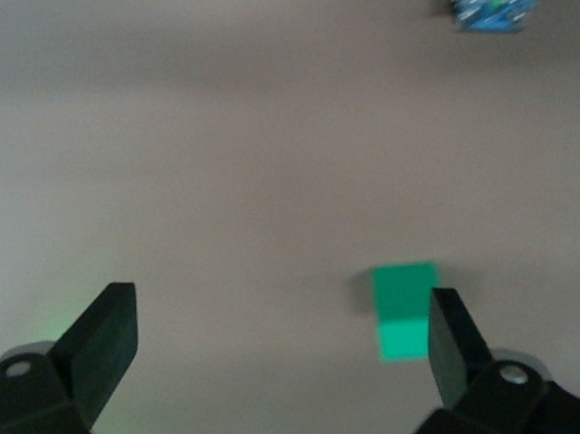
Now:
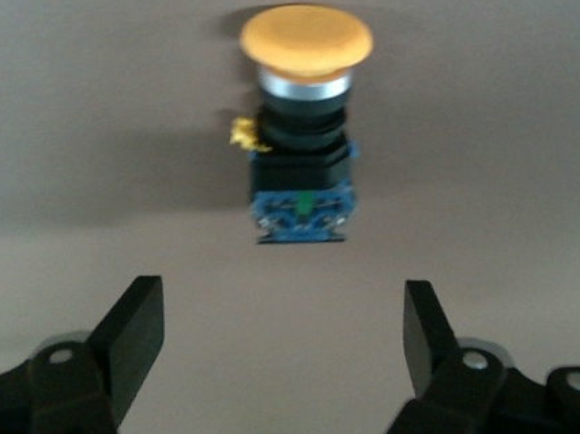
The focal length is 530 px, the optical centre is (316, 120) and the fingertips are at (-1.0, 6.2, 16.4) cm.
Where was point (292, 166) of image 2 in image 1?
out of view
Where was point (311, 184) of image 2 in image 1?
out of view
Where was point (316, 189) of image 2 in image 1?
out of view
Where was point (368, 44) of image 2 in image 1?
out of view
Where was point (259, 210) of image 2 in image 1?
[462, 4]
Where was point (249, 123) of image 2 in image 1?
out of view
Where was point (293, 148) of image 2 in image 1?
out of view
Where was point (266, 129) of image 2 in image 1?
out of view
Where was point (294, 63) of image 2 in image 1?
out of view
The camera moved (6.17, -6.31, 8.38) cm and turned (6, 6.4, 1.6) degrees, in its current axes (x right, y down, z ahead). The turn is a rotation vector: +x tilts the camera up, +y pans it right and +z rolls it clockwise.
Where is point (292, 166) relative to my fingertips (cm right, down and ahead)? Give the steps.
In image 1: out of view, so can't triangulate
Estimated depth ~ 17.6 cm
Right of the camera = (x - centre x) * depth / focal length = (292 - 316) * 17.6 / 530 = -0.8 cm
Down from the camera = (y - centre y) * depth / focal length = (166 - 120) * 17.6 / 530 = 1.5 cm
From the fingertips = (right, down, depth) - fingertips = (-0.8, 1.5, 17.6) - (-1.0, 6.2, 16.4) = (0.2, -4.7, 1.2) cm
If I closed now, would that point be between the fingertips? no
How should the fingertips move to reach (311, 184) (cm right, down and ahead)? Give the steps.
In image 1: out of view, so can't triangulate
Estimated depth ~ 17.9 cm
Right of the camera = (x - centre x) * depth / focal length = (311 - 316) * 17.9 / 530 = -0.2 cm
Down from the camera = (y - centre y) * depth / focal length = (184 - 120) * 17.9 / 530 = 2.2 cm
From the fingertips = (right, down, depth) - fingertips = (-0.2, 2.2, 17.9) - (-1.0, 6.2, 16.4) = (0.8, -4.0, 1.5) cm
If I closed now, would that point be between the fingertips? no
